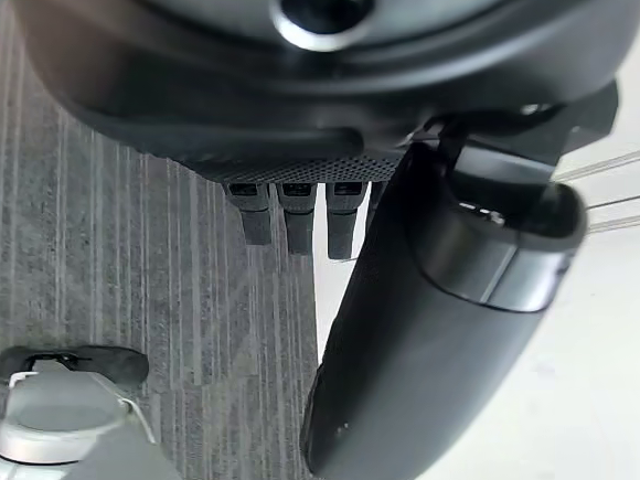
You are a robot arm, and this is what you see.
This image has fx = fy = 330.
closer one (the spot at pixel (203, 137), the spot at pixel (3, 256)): the spot at pixel (203, 137)
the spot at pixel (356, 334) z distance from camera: 7.3 centimetres
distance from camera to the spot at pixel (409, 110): 5.4 centimetres
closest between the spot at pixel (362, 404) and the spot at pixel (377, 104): the spot at pixel (377, 104)
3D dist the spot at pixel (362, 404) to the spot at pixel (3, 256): 57.6 centimetres
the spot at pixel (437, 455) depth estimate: 8.2 centimetres
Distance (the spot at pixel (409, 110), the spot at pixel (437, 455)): 8.1 centimetres
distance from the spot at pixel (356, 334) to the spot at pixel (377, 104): 4.7 centimetres
